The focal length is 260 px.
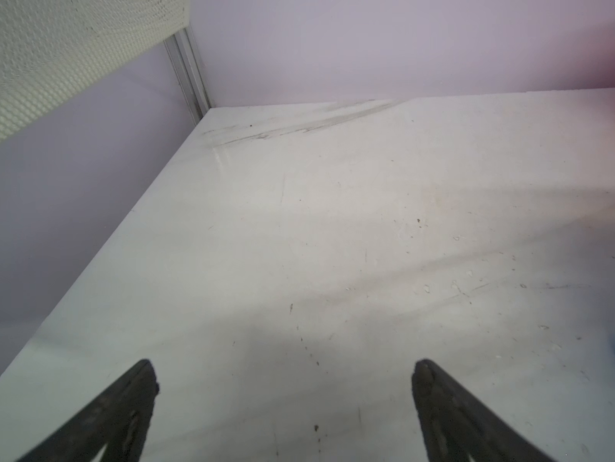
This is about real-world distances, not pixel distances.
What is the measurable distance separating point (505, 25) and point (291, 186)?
32.7 cm

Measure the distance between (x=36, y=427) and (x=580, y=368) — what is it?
0.324 meters

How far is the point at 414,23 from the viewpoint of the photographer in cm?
34.7

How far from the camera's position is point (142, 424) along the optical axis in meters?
0.083

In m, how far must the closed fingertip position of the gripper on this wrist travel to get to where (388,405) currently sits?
0.086

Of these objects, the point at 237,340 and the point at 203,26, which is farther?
the point at 203,26

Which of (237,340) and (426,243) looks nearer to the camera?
(237,340)

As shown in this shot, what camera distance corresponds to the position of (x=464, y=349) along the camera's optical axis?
0.165 metres

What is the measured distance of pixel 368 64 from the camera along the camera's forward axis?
385 mm

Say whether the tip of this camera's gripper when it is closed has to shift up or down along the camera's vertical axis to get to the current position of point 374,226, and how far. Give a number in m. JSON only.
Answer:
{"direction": "up", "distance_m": 0.053}

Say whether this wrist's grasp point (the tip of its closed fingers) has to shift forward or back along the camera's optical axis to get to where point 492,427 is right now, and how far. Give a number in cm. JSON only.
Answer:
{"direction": "back", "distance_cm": 2.7}

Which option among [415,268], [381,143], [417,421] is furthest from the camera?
[381,143]

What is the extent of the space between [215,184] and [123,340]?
0.172 m

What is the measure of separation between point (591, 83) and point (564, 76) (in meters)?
0.036

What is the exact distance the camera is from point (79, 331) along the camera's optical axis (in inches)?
7.51

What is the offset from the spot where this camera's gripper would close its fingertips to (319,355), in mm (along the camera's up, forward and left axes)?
(-26, 72, -14)

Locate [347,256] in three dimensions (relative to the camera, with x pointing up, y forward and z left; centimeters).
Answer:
(-1.9, 21.5, -3.2)

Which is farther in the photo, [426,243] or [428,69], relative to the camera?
[428,69]

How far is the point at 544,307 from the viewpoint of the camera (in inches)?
6.99

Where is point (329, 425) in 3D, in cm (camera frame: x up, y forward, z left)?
(-10.0, 14.5, -1.2)

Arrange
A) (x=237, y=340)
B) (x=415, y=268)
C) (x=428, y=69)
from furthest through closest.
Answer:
(x=428, y=69), (x=415, y=268), (x=237, y=340)

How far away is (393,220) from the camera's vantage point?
0.236 m

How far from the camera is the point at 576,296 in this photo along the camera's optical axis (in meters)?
0.181

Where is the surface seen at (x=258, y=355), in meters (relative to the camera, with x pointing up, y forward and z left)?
(-0.077, 0.171, 0.033)

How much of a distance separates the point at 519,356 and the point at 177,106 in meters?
0.534

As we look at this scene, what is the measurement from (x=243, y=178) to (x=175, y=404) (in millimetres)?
215

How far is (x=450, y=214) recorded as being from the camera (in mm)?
234
